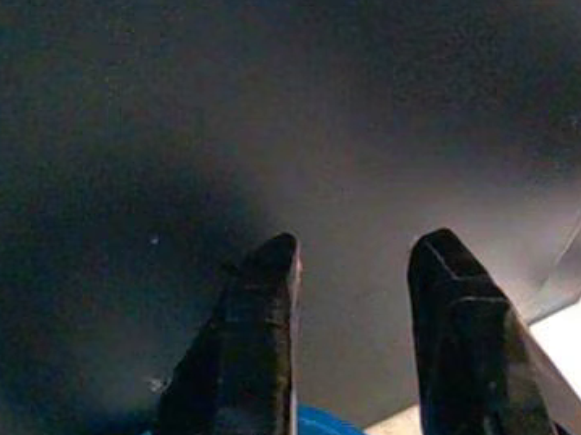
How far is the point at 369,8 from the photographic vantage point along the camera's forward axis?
277 millimetres

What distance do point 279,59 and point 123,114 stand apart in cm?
6.8

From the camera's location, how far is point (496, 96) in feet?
1.25

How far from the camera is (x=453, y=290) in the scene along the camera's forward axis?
8.4 cm

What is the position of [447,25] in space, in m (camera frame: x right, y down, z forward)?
(0.076, -0.093, 0.312)

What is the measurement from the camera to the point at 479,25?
0.33 m

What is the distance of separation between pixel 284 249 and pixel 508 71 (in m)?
0.30

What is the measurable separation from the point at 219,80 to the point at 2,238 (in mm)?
113

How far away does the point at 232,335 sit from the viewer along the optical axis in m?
0.08

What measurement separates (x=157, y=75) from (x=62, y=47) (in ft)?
0.13

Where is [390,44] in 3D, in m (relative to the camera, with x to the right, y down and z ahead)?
(0.047, -0.080, 0.301)

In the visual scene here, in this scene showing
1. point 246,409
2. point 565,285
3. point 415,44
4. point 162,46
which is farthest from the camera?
point 565,285

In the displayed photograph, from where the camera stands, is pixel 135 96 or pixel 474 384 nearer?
pixel 474 384

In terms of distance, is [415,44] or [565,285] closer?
[415,44]

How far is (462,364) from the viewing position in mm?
75

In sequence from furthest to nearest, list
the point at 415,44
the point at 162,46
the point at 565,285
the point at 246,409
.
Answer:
1. the point at 565,285
2. the point at 415,44
3. the point at 162,46
4. the point at 246,409

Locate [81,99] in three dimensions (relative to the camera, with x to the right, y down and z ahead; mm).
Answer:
(-77, -44, 240)

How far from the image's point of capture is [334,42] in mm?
282

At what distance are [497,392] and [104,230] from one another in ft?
0.84

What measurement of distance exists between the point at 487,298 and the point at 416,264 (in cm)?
2.1

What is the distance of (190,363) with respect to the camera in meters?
0.08

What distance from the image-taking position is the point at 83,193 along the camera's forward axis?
10.89 inches
